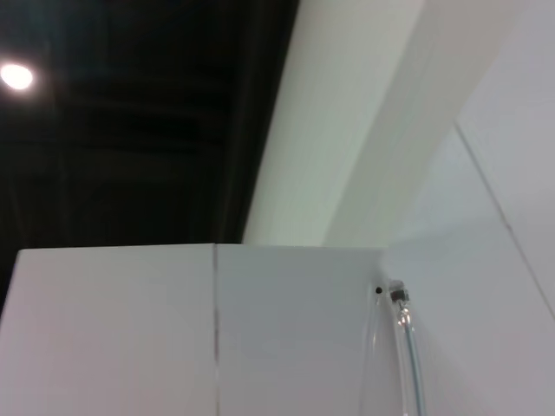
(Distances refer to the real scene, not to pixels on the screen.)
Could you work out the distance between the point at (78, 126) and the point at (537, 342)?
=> roughly 2736 mm
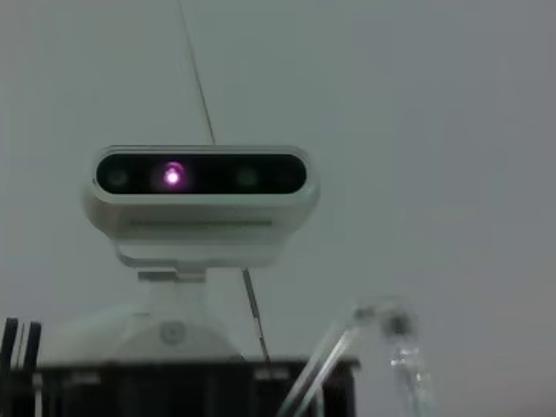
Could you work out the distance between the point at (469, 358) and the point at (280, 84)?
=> roughly 293 mm
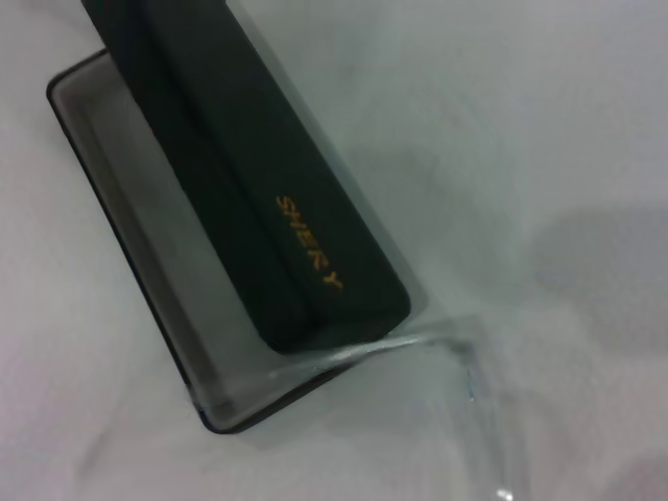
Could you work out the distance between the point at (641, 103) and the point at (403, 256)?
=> roughly 98 mm
